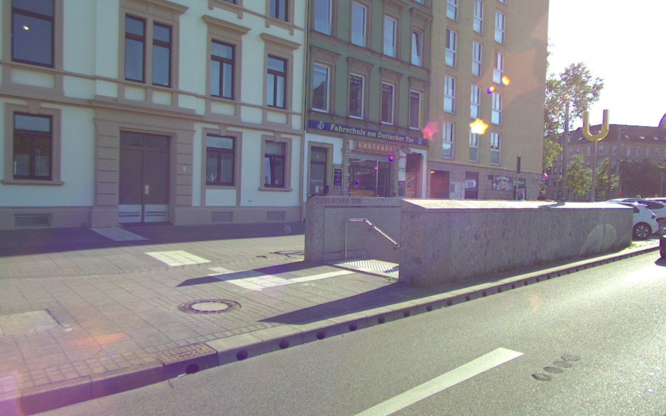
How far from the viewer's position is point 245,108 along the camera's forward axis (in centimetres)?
1746

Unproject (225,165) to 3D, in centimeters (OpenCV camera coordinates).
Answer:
(-426, -163, 1728)

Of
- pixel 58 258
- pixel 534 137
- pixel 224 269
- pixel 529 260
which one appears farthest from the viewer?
pixel 534 137

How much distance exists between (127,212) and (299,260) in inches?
340

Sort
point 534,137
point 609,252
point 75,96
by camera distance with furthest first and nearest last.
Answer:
1. point 534,137
2. point 75,96
3. point 609,252

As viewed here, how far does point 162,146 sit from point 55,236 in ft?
16.9

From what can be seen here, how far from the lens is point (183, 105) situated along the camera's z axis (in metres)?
15.5

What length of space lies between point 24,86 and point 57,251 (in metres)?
6.20

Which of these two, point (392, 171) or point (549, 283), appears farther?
point (392, 171)

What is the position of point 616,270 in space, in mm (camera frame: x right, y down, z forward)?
(6065, 1287, 9740)

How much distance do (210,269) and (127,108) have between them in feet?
28.9

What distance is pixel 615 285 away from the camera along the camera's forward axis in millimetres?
8061

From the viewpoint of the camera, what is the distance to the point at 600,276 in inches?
357

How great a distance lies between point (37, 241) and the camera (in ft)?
34.2

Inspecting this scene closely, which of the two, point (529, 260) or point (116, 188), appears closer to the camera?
point (529, 260)

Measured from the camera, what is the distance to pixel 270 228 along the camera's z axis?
51.4ft

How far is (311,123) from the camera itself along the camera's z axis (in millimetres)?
19642

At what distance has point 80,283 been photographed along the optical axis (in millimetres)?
6576

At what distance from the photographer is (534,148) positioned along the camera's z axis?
34.7m

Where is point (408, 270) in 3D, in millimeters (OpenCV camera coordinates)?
(1223, 979, 7285)

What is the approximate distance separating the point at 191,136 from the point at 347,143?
797 centimetres

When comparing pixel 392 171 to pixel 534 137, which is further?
pixel 534 137

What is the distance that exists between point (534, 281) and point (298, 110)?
13.2m
